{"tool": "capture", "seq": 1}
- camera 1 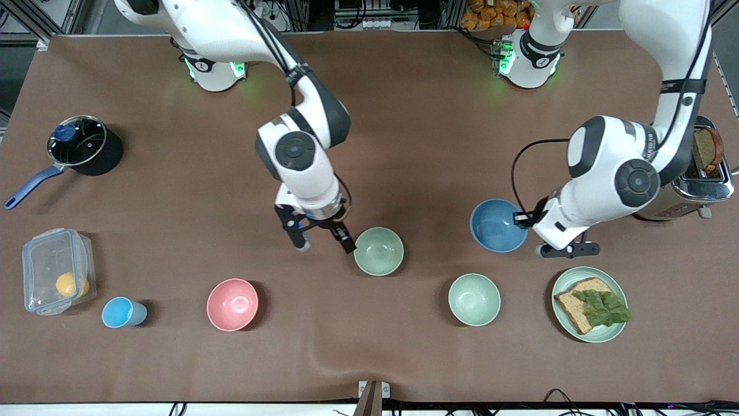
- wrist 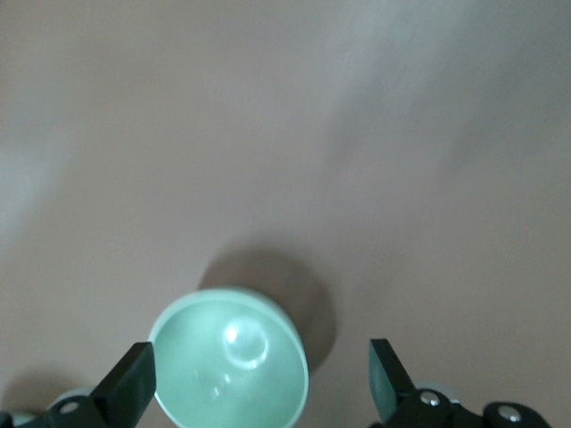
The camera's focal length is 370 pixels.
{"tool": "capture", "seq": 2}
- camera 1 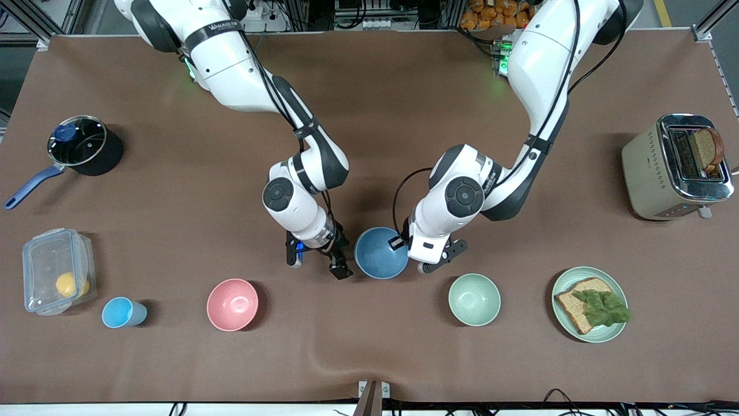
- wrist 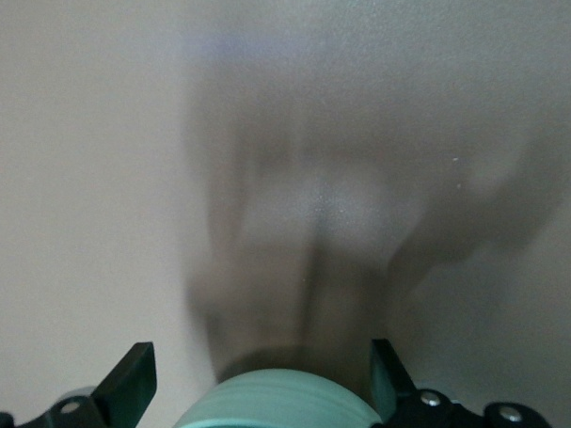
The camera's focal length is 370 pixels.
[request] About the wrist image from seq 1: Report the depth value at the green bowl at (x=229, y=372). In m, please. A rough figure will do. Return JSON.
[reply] {"estimate_m": 0.31}
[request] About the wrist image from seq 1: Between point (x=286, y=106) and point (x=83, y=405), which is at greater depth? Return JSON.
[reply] {"estimate": "point (x=286, y=106)"}
